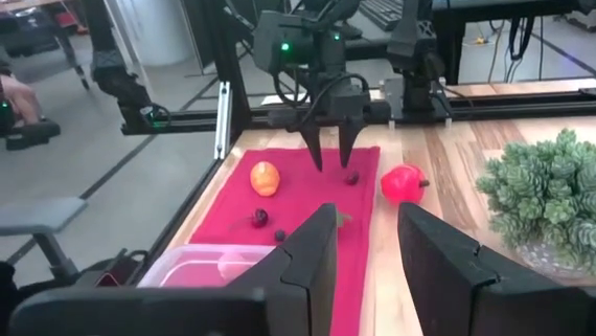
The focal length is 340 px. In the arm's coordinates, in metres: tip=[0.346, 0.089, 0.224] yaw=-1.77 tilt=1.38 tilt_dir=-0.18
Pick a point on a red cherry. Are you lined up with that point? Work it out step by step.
Red cherry: at (405, 182)
Spot straight below the gripper: below the image
Error right in the image ≈ 0.068 m
Error up in the image ≈ 0.279 m
Image right, in the arm's axes = (cos(yaw), sin(yaw)) = (cos(-1.77), sin(-1.77)) = (-0.198, -0.980)
Image up, in the arm's axes = (-sin(yaw), cos(yaw)) = (0.980, -0.198)
Move = error right · image right + error up · image up = 0.068 · (-0.198, -0.980) + 0.279 · (0.980, -0.198) = (0.260, -0.122) m
Target = tip + move = (0.346, 0.089) + (0.260, -0.122) = (0.606, -0.033) m
Length of the move = √(0.260² + (-0.122)²) = 0.287 m
Lined up (within 0.02 m)? 0.287 ≥ 0.02, so no
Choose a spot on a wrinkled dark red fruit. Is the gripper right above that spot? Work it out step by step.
Wrinkled dark red fruit: at (261, 218)
Spot straight below the gripper: below the image
Error right in the image ≈ -0.124 m
Error up in the image ≈ 0.260 m
Image right, in the arm's axes = (cos(yaw), sin(yaw)) = (cos(-1.77), sin(-1.77)) = (-0.198, -0.980)
Image up, in the arm's axes = (-sin(yaw), cos(yaw)) = (0.980, -0.198)
Move = error right · image right + error up · image up = -0.124 · (-0.198, -0.980) + 0.260 · (0.980, -0.198) = (0.279, 0.070) m
Target = tip + move = (0.346, 0.089) + (0.279, 0.070) = (0.625, 0.159) m
Length of the move = √(0.279² + 0.070²) = 0.288 m
Lined up (within 0.02 m)? 0.288 ≥ 0.02, so no
